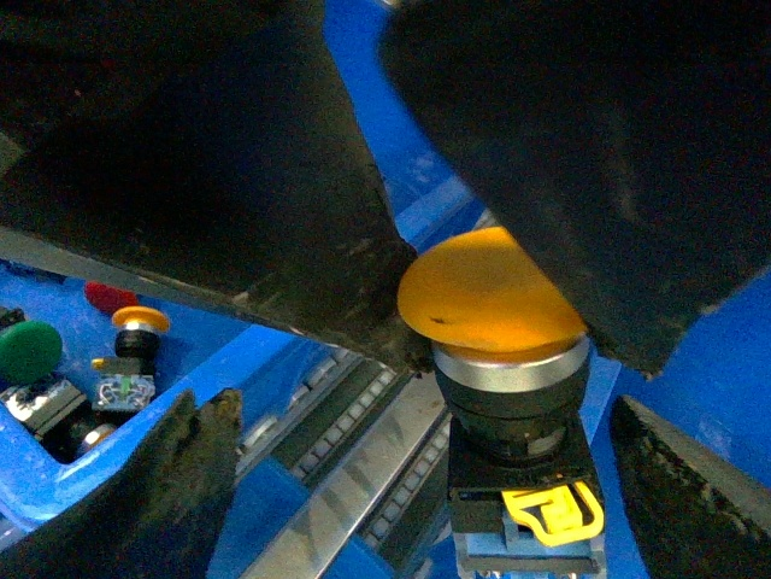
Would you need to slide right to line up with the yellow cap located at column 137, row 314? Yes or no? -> No.
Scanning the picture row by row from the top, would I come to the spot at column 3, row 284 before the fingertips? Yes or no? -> Yes.
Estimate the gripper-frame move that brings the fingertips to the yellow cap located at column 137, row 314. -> 6.9 inches left; 4.0 inches down; 7.7 inches forward.
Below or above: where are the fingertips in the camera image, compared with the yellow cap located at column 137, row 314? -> Below.
